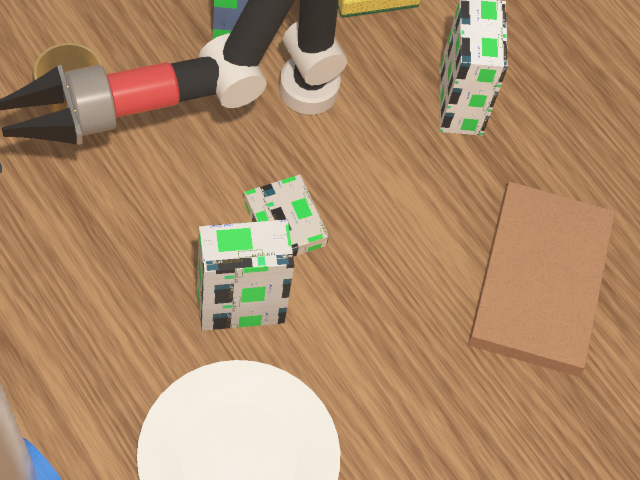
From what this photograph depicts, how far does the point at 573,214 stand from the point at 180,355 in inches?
20.45

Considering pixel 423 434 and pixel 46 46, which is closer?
pixel 423 434

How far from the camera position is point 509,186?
1743 mm

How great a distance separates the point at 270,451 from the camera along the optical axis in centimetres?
157.8

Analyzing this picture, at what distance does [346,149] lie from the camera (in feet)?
5.84

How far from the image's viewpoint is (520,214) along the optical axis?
1725mm

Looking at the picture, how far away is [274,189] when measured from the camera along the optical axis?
1712 millimetres

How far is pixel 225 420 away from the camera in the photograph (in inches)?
62.62

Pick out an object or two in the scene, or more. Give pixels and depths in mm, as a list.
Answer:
- box (292,207): 1702 mm

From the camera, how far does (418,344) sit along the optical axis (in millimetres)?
1661

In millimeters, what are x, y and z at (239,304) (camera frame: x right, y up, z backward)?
(-92, -74, -1591)

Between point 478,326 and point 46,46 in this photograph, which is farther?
point 46,46

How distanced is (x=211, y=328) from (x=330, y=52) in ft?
1.21

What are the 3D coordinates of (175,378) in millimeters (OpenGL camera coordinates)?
(-168, -161, -1613)

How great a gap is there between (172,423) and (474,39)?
58.4cm

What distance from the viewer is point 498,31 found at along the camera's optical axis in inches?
66.59

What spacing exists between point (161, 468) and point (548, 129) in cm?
68.0

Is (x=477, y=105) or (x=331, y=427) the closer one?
(x=331, y=427)
